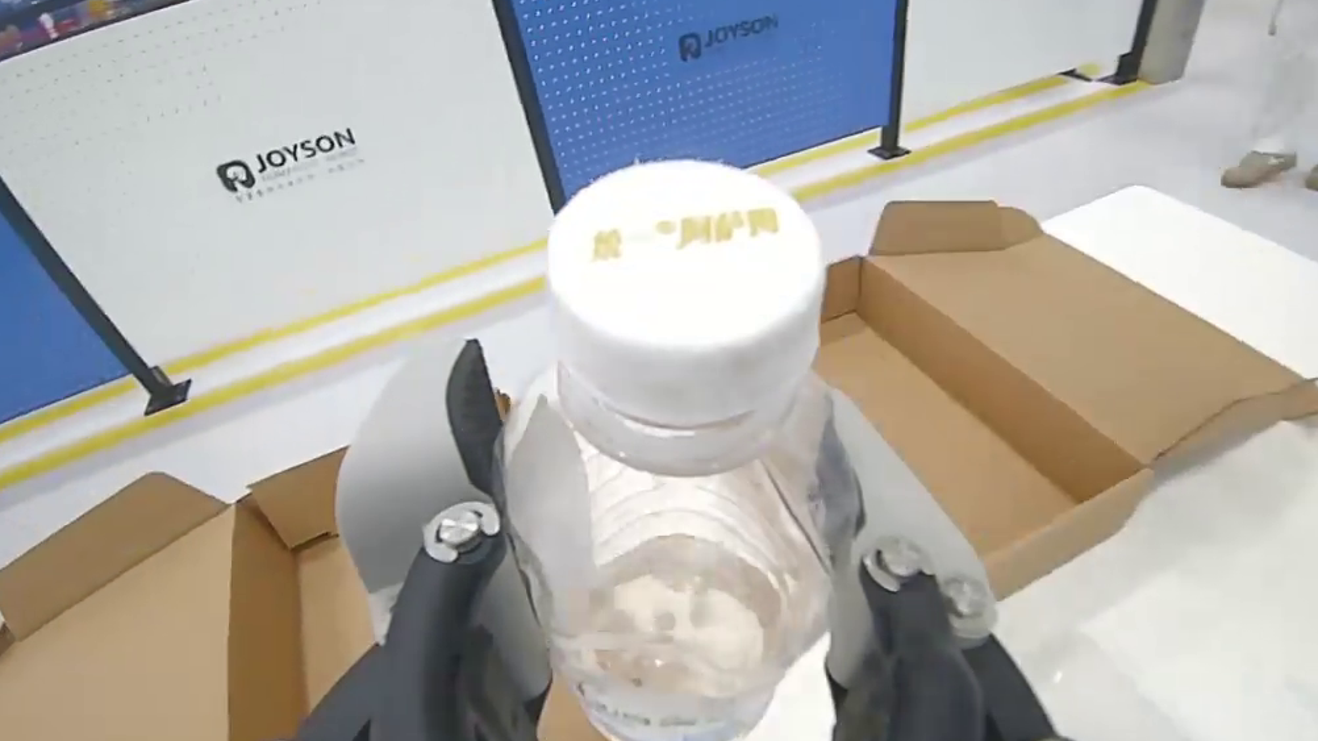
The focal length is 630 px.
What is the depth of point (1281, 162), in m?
2.368
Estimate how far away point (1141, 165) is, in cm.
263.8
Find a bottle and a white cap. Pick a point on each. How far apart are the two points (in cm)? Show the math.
Bottle: pixel (680, 492), depth ≈ 9.6 cm
White cap: pixel (687, 275), depth ≈ 8.2 cm
Difference in the image plane ≈ 3.0 cm
Depth difference = 9.6 - 8.2 = 1.4 cm
Distance = √(difference in the image plane² + depth difference²) = √(3.0² + 1.4²) = 3.3 cm
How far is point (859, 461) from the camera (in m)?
0.110
